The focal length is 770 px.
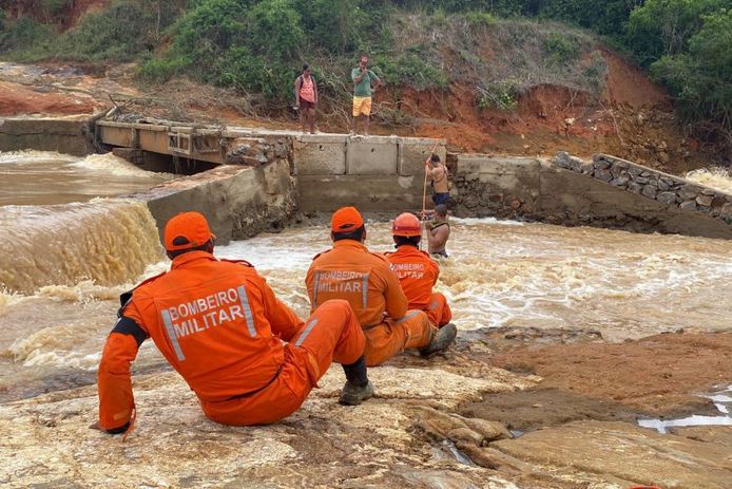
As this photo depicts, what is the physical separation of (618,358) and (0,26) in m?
31.0

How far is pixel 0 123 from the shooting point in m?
19.5

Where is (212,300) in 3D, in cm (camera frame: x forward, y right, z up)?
(358, -71, -26)

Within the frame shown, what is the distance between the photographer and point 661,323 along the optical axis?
362 inches

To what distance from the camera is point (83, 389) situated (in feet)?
16.9

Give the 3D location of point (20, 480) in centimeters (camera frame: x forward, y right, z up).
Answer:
(305, -137, -93)

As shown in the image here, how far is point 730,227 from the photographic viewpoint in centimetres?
1503

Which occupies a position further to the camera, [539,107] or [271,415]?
[539,107]

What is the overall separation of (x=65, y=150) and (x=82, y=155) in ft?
1.59

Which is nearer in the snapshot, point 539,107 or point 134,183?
point 134,183

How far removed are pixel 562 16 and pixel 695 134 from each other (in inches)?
276

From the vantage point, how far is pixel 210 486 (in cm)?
307

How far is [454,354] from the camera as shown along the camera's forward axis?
6430 millimetres

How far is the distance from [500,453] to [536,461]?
0.18m

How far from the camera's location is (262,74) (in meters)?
23.8

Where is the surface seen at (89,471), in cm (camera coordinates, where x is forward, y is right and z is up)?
(318, -114, -93)

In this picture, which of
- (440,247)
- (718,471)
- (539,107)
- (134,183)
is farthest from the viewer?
(539,107)

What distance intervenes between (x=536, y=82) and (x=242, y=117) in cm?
1000

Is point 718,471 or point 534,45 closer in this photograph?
point 718,471

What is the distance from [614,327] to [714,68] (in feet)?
58.3

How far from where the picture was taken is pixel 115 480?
3090 millimetres

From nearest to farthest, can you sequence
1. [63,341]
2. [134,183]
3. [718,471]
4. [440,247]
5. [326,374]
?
[718,471]
[326,374]
[63,341]
[440,247]
[134,183]

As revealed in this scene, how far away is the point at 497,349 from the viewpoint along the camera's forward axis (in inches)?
274
